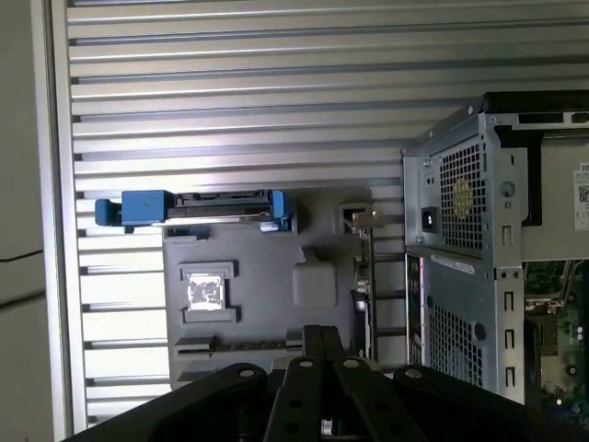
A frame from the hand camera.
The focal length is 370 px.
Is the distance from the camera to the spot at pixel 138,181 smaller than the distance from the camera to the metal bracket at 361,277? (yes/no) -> no
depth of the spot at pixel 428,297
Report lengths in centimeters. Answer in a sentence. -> The distance from the camera to the spot at pixel 428,297 is 31.4 cm.
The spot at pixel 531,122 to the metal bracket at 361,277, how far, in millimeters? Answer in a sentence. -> Measured in 3D, the distance from the spot at pixel 531,122 to the metal bracket at 361,277 is 163 mm.
